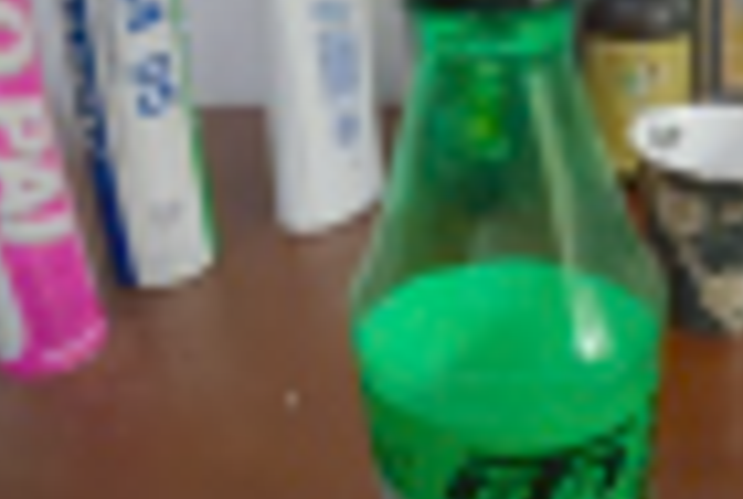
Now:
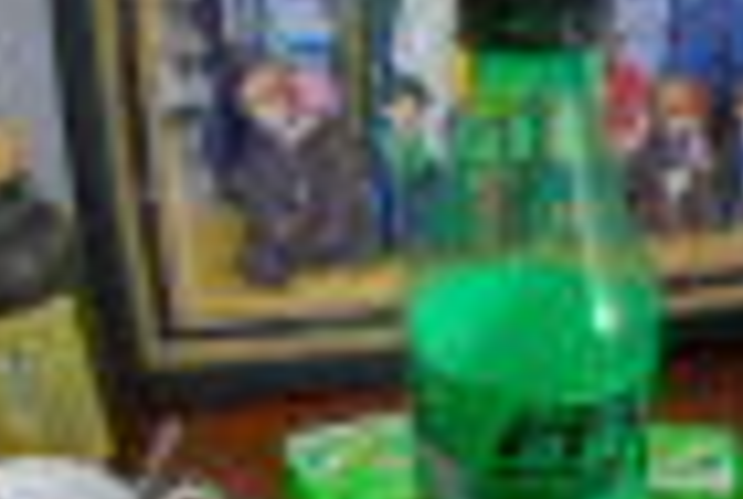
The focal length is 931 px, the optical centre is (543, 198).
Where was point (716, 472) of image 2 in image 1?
out of view
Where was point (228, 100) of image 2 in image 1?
out of view
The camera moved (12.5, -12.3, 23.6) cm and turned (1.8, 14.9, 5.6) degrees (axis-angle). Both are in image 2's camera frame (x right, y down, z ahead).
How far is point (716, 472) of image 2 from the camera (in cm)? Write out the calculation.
Match in image 1: out of view, so can't triangulate
Depth ~ 37.6 cm
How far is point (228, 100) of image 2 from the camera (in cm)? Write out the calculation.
Match in image 1: out of view, so can't triangulate
Depth ~ 41.3 cm
